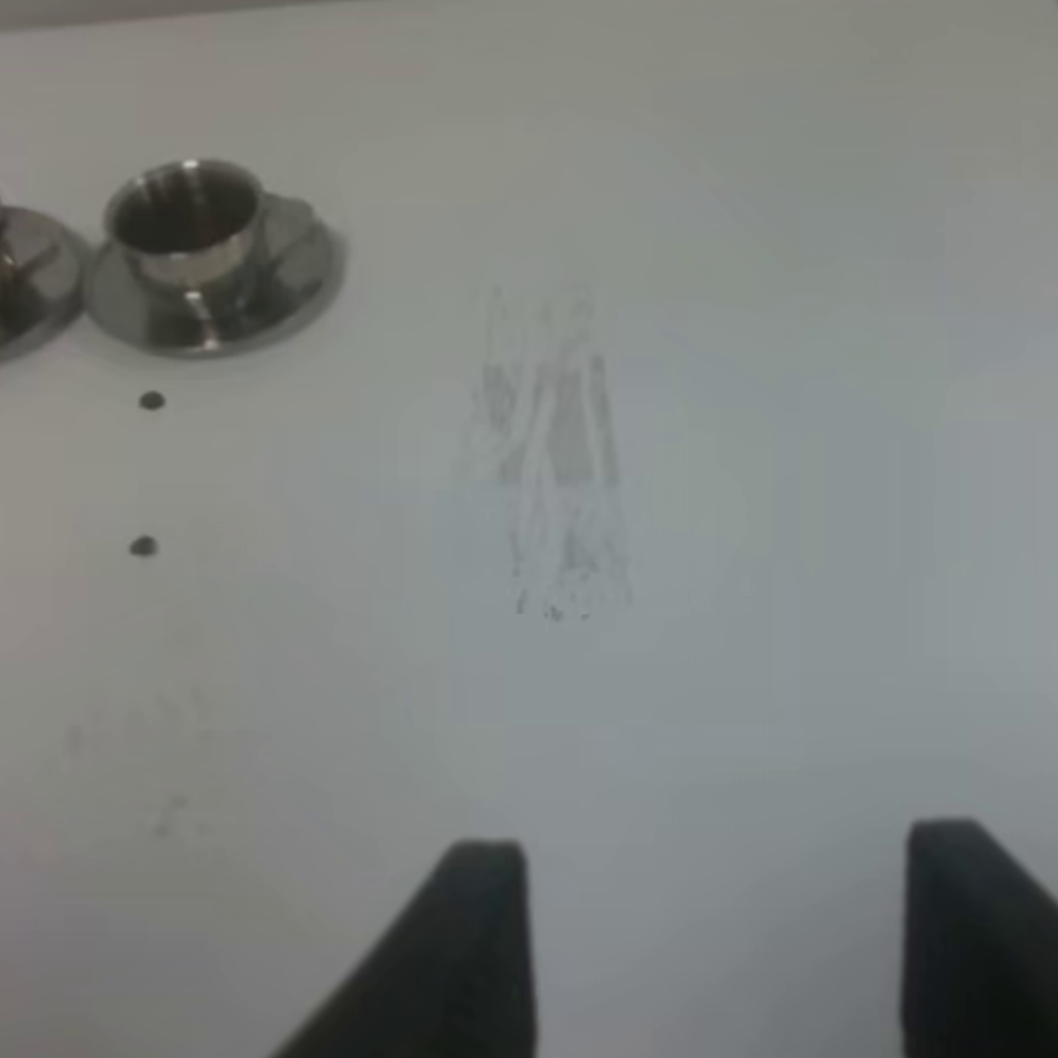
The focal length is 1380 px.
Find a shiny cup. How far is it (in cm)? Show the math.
Location: (185, 219)
Edge pixels: (113, 240), (263, 240)
Span in the image = 263 - 113 = 150 px
Actual span ≈ 5.3 cm
Distance = focal length * actual span / span in the image = 1380 * 5.3 / 150 = 48.8 cm
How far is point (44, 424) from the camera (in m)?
0.50
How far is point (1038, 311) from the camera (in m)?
0.53
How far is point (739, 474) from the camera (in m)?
0.48
